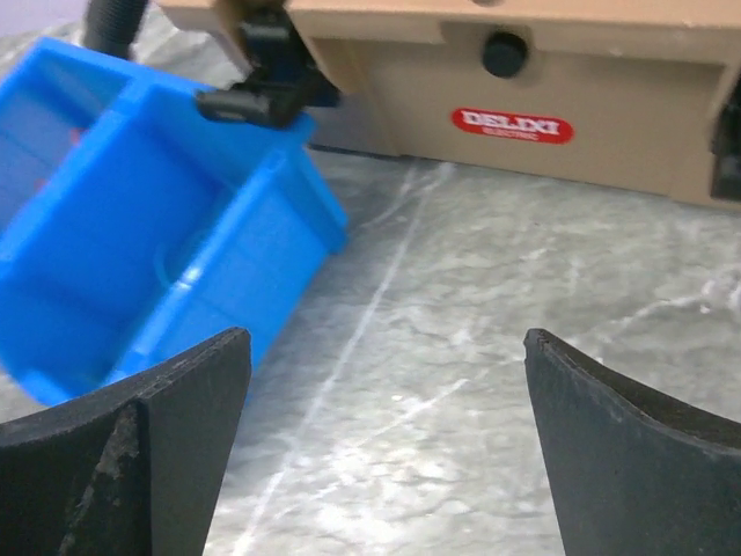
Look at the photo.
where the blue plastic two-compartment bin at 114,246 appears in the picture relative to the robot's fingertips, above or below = above
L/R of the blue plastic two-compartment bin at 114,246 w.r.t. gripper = left
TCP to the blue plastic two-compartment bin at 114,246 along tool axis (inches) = 7.0
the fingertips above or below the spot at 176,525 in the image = above
